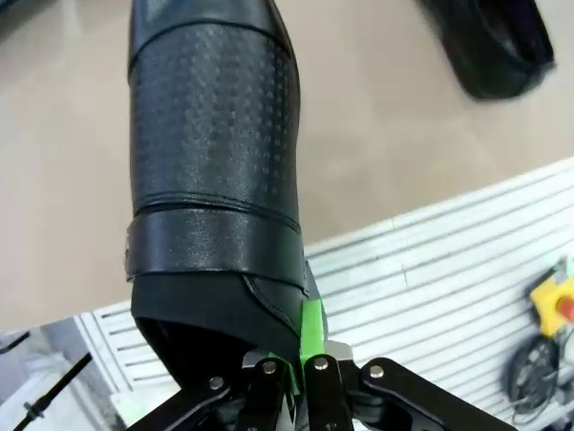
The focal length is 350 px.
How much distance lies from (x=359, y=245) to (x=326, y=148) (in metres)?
0.195

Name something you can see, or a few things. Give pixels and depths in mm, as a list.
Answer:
- black loafer (215, 153): 116 mm

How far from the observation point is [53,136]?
0.307 metres

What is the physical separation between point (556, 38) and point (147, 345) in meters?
0.712

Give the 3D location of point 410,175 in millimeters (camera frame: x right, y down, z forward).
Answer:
(115, -38, 310)

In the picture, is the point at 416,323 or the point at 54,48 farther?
the point at 416,323

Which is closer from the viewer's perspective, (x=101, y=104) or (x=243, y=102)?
(x=243, y=102)

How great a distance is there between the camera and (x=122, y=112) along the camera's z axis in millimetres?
303

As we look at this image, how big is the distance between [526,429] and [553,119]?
64.3cm

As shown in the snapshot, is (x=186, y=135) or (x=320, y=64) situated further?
(x=320, y=64)

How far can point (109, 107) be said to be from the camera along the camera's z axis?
0.992 feet

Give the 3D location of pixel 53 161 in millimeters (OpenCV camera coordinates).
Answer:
(-252, -59, 312)

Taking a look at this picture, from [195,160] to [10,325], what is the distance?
1.467 feet

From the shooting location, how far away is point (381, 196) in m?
0.313

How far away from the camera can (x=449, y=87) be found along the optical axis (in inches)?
11.59

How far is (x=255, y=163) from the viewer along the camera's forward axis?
0.395 ft

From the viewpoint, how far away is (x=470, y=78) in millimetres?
270

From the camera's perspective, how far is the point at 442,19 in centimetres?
25.9
